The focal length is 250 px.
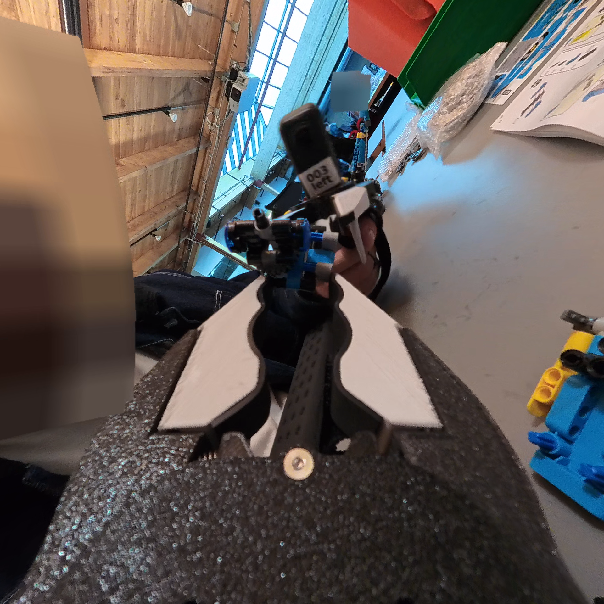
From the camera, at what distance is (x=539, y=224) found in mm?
161

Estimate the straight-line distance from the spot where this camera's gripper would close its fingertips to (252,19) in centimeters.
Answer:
573.6

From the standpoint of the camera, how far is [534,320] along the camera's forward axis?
0.134m

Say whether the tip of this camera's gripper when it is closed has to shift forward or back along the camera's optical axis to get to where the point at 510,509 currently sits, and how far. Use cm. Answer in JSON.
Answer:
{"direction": "back", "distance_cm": 10.4}

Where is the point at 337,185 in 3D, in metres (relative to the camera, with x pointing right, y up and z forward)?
(0.040, 0.132, 0.285)

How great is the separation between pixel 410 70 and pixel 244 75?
4926 millimetres

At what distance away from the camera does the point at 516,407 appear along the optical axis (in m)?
0.120

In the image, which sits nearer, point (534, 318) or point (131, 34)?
point (534, 318)

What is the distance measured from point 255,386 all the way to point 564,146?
10.20 inches

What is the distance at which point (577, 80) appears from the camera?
184 millimetres

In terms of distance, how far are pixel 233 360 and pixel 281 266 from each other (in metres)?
0.062

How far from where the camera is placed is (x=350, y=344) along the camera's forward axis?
3.40 inches

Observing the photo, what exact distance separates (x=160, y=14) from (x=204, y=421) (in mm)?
4828

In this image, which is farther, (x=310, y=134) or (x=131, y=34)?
(x=131, y=34)

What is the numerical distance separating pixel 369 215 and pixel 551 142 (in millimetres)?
139

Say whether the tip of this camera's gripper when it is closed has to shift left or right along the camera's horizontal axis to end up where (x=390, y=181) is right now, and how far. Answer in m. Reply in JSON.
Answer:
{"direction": "right", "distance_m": 0.199}

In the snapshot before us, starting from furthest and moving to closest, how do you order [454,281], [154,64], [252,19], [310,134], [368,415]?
[252,19]
[154,64]
[310,134]
[454,281]
[368,415]

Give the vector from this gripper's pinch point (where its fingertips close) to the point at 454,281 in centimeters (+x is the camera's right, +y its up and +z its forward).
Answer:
(12.5, 0.2, 5.3)

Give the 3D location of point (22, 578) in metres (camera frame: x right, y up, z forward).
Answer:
(-0.217, -0.215, 0.197)

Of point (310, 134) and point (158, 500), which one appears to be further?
point (310, 134)

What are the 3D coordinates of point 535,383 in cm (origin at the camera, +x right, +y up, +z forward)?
(10.9, -3.8, 11.8)

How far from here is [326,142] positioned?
0.256 meters

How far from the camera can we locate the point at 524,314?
140 mm

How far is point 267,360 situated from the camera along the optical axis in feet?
1.443

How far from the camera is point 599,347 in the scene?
0.086m

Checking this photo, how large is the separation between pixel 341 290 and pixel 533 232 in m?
0.144

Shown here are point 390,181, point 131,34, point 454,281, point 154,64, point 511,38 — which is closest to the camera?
point 454,281
